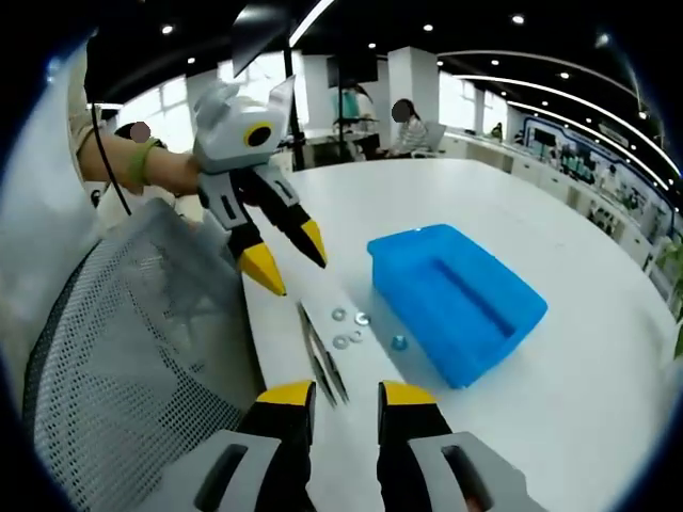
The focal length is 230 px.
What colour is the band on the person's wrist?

The band on the wrist is green.

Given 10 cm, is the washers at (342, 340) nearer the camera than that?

No.

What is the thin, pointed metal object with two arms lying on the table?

It is a pair of tweezers.

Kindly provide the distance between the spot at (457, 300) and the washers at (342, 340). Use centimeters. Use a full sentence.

The distance separating the spot at (457, 300) and the washers at (342, 340) is roughly 13.6 cm.

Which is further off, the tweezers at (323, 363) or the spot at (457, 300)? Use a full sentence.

Between the tweezers at (323, 363) and the spot at (457, 300), the object deeper in the scene is the spot at (457, 300).

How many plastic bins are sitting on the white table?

Just one.

